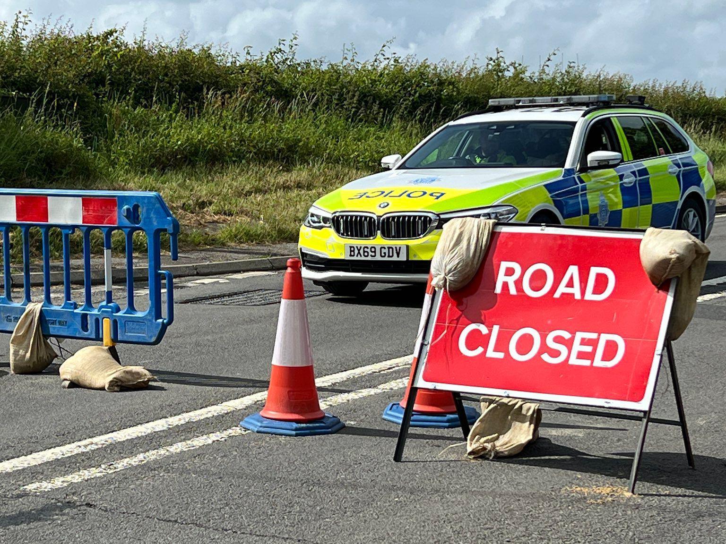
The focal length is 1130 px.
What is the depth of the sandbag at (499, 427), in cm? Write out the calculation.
Edge pixels: (468, 436), (538, 436)
Real size ≈ 33.1 cm
Apparent size = 538 - 468 = 70 px
Depth = focal length · real size / apparent size = 1130 · 33.1 / 70 = 534.3 cm
